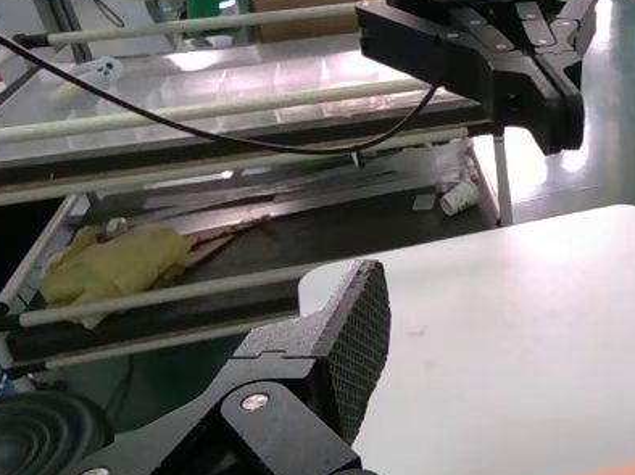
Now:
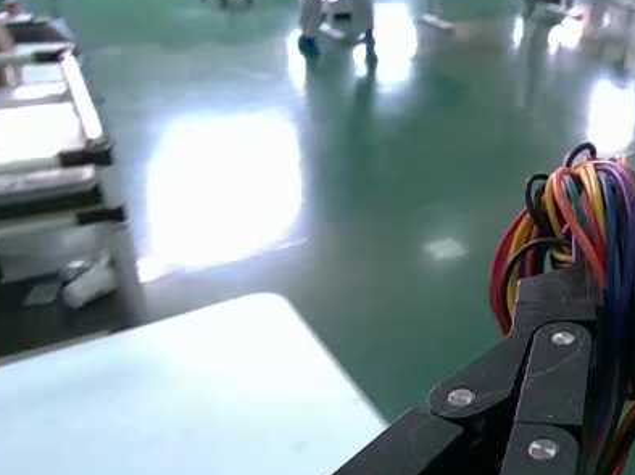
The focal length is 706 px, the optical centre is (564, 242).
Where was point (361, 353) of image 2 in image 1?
out of view
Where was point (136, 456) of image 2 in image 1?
[539, 326]
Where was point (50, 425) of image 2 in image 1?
[468, 292]
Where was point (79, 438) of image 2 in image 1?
[492, 306]
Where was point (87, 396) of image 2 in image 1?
[493, 273]
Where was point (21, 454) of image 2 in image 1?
[450, 312]
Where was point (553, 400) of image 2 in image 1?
on the gripper
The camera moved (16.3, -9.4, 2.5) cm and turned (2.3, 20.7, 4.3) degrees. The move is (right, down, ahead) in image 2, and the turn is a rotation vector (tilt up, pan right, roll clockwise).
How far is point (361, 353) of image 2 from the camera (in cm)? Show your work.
In image 1: out of view, so can't triangulate
Depth by eye ~ 205.0 cm
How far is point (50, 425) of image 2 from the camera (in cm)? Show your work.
In image 1: (468, 292)
Lens distortion: too large to triangulate
Depth by eye ~ 86.3 cm
